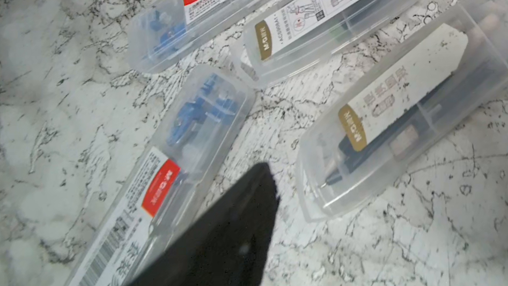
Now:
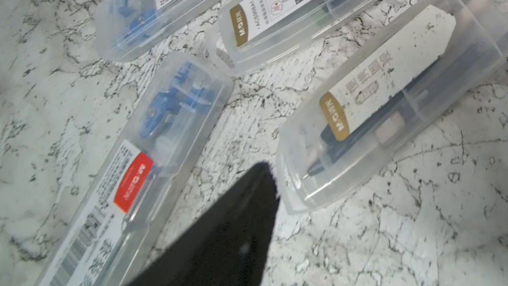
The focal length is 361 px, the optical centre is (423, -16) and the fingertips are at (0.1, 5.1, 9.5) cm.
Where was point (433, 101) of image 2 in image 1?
[446, 115]
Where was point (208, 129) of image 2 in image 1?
[231, 138]
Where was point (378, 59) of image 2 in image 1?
[394, 74]
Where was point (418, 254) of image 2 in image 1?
[430, 264]
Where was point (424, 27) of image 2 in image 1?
[438, 44]
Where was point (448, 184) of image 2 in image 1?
[460, 197]
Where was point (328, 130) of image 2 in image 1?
[346, 141]
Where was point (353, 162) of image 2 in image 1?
[368, 173]
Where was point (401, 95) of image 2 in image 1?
[416, 108]
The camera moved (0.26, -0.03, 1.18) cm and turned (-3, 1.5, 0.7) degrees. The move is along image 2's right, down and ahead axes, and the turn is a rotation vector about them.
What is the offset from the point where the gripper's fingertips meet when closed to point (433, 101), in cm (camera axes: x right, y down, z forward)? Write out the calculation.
Match in image 1: (446, 115)
Lens distortion: small
With the camera's turn undone = (446, 115) rotated by (3, -1.5, -0.7) degrees = (438, 94)
Disparity in y = 94 - 101 = -7 px, too small to triangulate
Depth by eye: about 16.0 cm
Right of the camera: about 0.5 cm
Down from the camera: about 4.8 cm
From the fingertips = (right, down, depth) - fingertips = (0.5, 4.8, 16.0) - (0.1, 5.1, 9.5) = (0.4, -0.3, 6.5) cm
Between the fingers? no
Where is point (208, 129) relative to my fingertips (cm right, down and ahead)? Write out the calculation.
Match in image 1: (231, 138)
Lens distortion: small
With the camera's turn undone = (231, 138) rotated by (3, -1.5, -0.7) degrees = (225, 120)
Disparity in x = 225 - 208 = 17 px
Pixels from centre = 225 - 423 = -198 px
Depth = (focal length * move right - pixels from centre * move ahead) / disparity = (361 * 0.26 - (-198) * 1.18) / 17 = (93.86 - (-233.64)) / 17 = 327.5 / 17 = 19.3 cm
Right of the camera: about -11.5 cm
Down from the camera: about 7.3 cm
From the fingertips = (right, down, depth) - fingertips = (-11.5, 7.3, 19.3) - (0.1, 5.1, 9.5) = (-11.6, 2.2, 9.8) cm
Between the fingers? no
